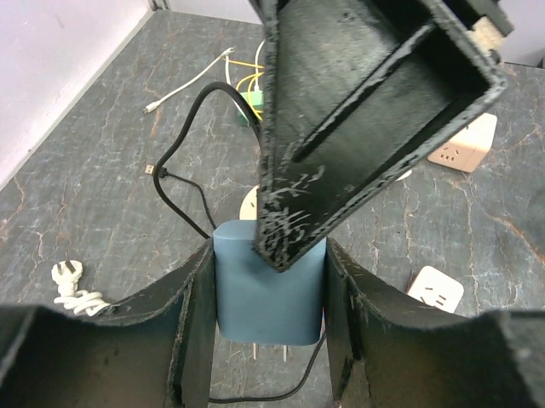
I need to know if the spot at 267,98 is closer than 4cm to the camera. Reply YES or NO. NO
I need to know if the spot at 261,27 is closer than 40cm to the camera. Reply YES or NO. NO
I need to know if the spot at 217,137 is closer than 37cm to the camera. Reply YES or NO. NO
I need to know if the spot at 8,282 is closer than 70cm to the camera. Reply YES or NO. YES
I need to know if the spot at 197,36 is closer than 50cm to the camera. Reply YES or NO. NO
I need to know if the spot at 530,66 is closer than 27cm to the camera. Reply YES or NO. NO
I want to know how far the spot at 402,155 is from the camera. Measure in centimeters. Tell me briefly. Maybe 8.9cm.
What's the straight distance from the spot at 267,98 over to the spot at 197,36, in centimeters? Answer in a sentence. They're about 60.1cm apart.
